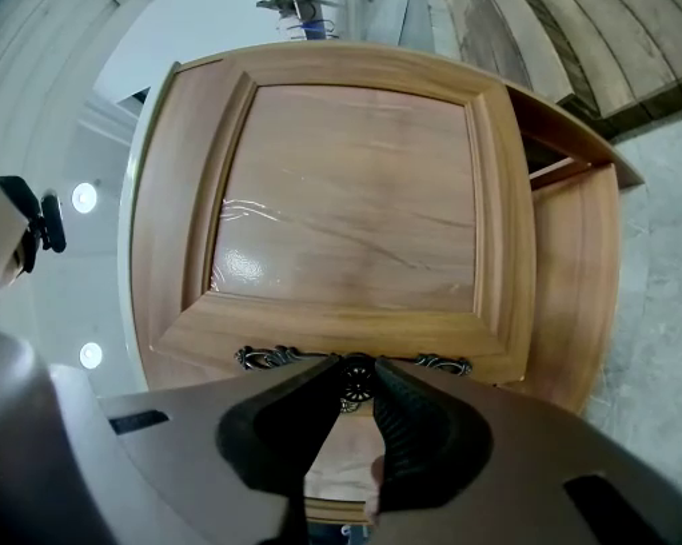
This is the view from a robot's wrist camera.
Please determine how far apart the door panel seen at [353, 217] and the spot at [267, 390] are. Use centimetres.
about 11.8 centimeters
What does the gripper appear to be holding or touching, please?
An ornate dark metal handle
camera to the spot at [267, 390] distance pls
Use centimetres.
about 7.1 centimeters
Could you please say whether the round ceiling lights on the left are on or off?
They are on.
is the camera less than 40 centimeters away from the door panel seen at [353, 217]
(yes/no)
yes
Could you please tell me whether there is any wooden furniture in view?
Yes, there is.
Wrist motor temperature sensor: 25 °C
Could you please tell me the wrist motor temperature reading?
25 °C
